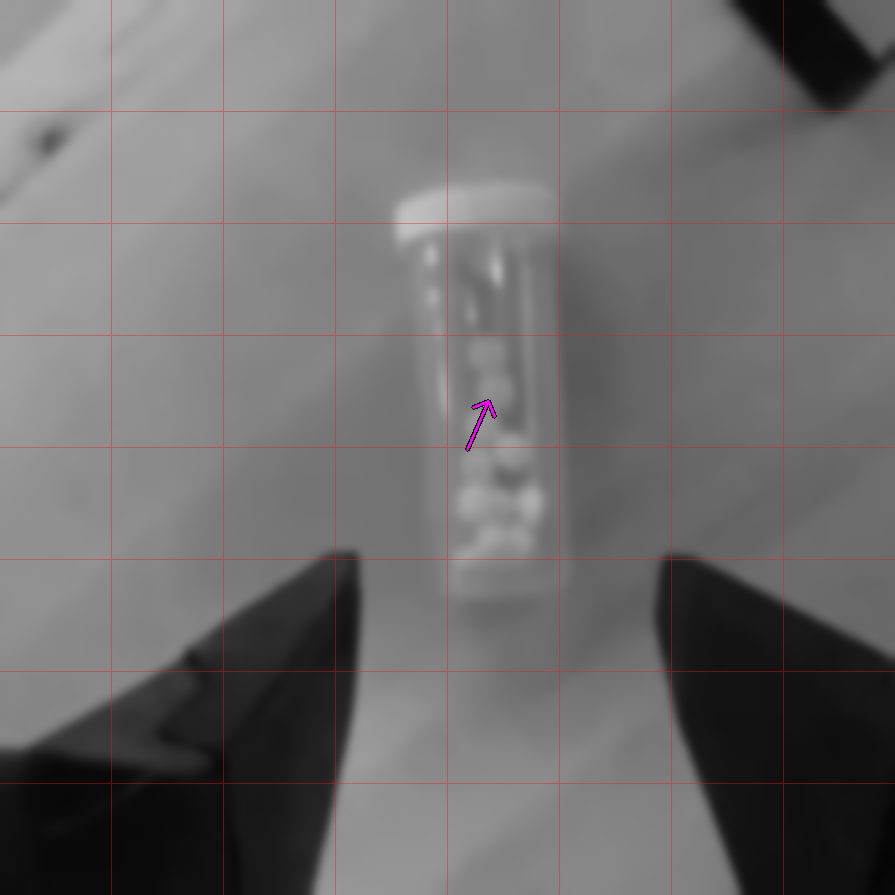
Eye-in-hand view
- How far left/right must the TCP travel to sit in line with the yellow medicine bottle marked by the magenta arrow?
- 0.4 centimetres to the left.
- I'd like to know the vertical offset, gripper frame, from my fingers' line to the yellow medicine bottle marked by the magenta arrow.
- 1.5 centimetres up.
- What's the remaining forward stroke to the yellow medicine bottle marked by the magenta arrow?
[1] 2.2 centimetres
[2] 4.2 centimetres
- [2] 4.2 centimetres
